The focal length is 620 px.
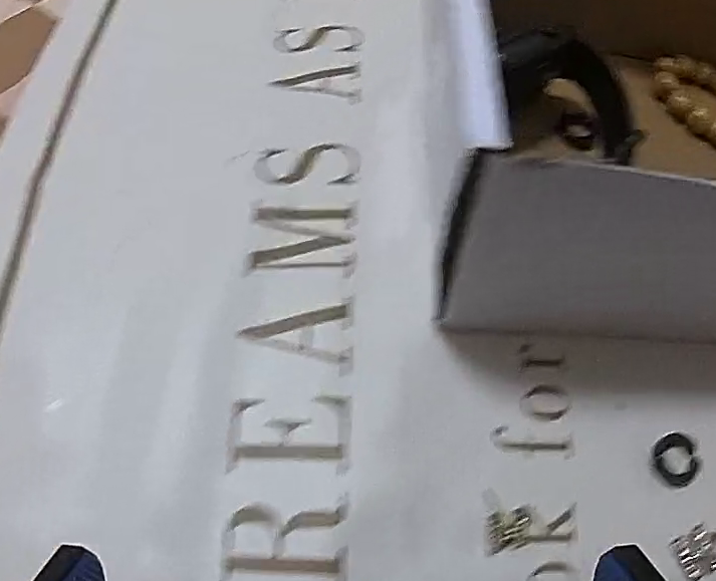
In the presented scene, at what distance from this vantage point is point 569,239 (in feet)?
0.371

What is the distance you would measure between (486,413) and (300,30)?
150mm

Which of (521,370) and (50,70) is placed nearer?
(521,370)

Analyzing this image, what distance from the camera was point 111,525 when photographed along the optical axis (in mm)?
133

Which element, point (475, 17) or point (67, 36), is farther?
point (67, 36)

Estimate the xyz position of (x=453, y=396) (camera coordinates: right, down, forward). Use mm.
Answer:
(23, 26, 149)

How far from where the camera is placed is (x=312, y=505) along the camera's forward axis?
136 millimetres

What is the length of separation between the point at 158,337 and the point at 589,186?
11.2 cm

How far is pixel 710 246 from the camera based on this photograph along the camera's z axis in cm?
10.9

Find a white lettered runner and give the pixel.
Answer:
(241, 294)

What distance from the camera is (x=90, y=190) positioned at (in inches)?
7.02

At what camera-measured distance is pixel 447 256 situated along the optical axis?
0.126m

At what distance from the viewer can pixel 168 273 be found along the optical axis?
0.539ft

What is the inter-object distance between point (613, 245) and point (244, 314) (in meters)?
0.092

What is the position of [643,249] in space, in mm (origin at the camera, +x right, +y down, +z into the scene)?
(56, -9, 114)

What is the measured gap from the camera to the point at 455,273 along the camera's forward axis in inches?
5.13

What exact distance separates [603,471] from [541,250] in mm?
62

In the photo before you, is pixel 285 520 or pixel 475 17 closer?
pixel 475 17

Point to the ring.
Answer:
[677, 460]
